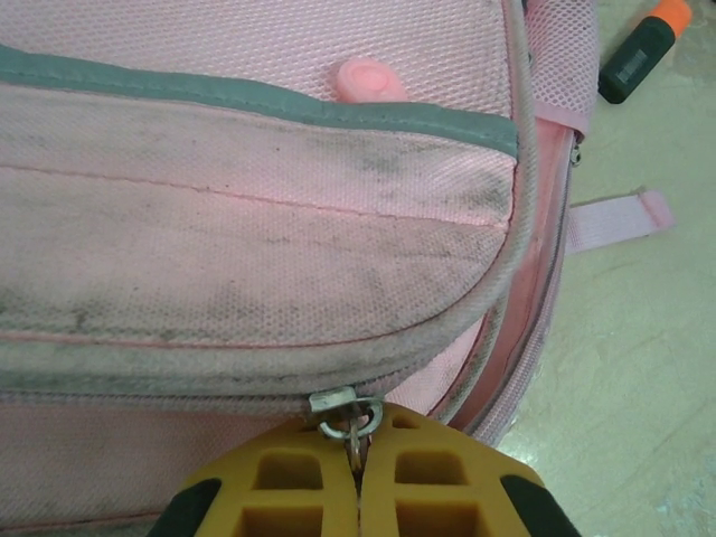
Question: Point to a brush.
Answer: not in this picture

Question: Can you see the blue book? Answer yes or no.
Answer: no

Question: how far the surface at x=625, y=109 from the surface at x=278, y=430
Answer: 31.7 cm

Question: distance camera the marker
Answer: 28.7 cm

